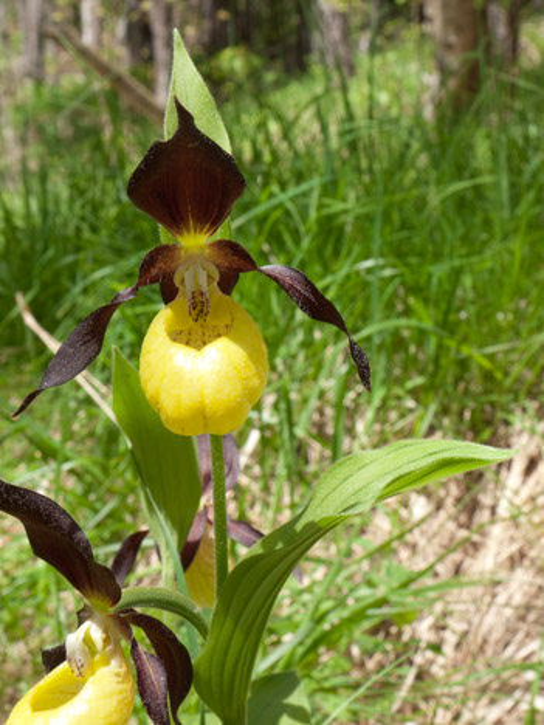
1. To grasp the flower stalk at pixel (219, 511), what opening width is needed?
about 0.1 inches
2. In the real world, how wide is the lady's slipper orchid at pixel (194, 276)?
about 2.7 inches
3. Please, the length of the purple-brown flower part at pixel (99, 322)?
about 2.0 inches
